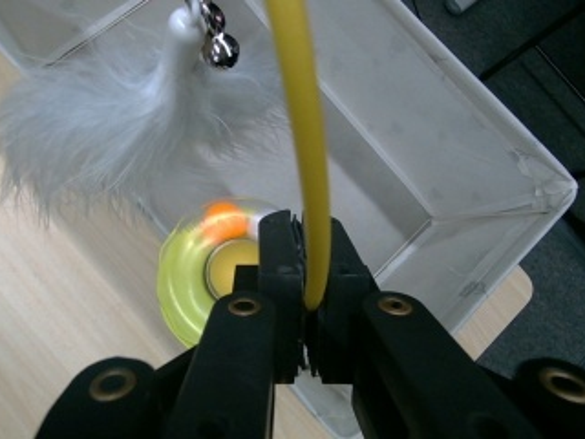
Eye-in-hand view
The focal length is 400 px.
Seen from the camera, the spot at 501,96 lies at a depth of 1.35 metres.
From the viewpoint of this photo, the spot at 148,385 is 0.06 metres away.
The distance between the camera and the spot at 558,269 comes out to 1.27 metres.
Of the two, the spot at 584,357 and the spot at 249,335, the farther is the spot at 584,357.
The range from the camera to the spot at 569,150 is 1.37 metres.
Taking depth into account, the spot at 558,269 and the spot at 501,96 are 0.58 metres apart.
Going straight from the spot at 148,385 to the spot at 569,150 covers 1.62 metres.
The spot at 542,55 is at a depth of 1.39 metres.
